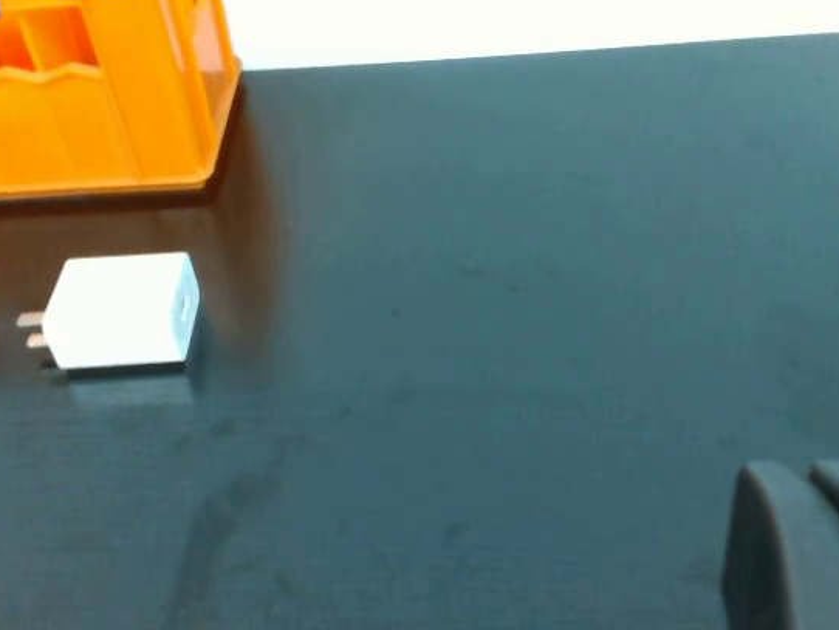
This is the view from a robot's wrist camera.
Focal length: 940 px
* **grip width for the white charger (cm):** 6.9
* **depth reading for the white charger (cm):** 40.4
